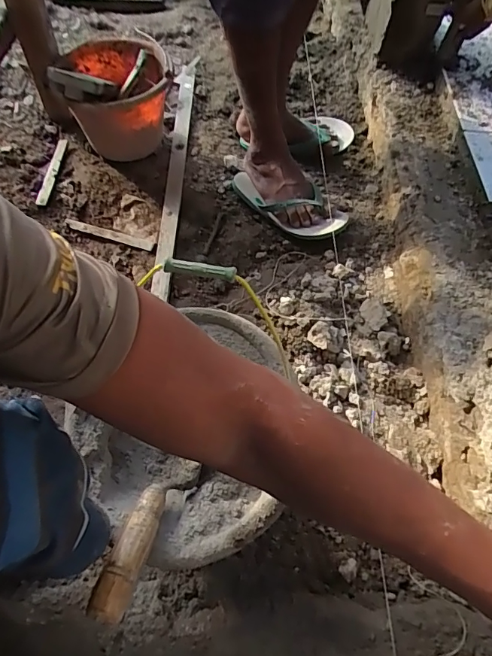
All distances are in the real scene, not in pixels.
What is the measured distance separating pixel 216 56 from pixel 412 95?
1.819 feet

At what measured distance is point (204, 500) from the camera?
50.4 centimetres

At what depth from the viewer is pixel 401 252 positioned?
90.0 cm

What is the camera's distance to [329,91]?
1215mm

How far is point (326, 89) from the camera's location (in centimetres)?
122.1

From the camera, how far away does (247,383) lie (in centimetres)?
30.4

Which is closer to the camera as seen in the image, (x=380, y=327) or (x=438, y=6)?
(x=380, y=327)

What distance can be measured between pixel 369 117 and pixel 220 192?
44.6 cm

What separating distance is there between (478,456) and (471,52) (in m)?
0.999

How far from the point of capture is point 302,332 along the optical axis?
81.8 centimetres

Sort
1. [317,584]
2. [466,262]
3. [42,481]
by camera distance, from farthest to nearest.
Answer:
[466,262], [317,584], [42,481]

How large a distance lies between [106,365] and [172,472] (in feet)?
1.035

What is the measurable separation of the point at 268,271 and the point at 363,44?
0.725m

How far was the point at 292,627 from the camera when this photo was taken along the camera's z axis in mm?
562

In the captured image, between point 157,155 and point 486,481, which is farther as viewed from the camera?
point 157,155

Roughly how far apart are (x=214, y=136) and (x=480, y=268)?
0.673 m

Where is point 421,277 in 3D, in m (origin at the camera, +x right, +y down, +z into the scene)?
(0.327, -0.093, 0.826)

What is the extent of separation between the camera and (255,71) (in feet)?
2.677

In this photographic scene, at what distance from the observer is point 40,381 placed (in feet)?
0.890

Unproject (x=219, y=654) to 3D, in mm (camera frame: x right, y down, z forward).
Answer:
(-32, 395, 538)

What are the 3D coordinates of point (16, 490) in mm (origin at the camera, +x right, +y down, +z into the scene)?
(-152, 108, 295)

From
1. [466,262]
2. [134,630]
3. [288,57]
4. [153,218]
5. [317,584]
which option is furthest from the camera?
[288,57]

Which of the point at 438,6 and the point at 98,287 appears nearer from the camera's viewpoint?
the point at 98,287
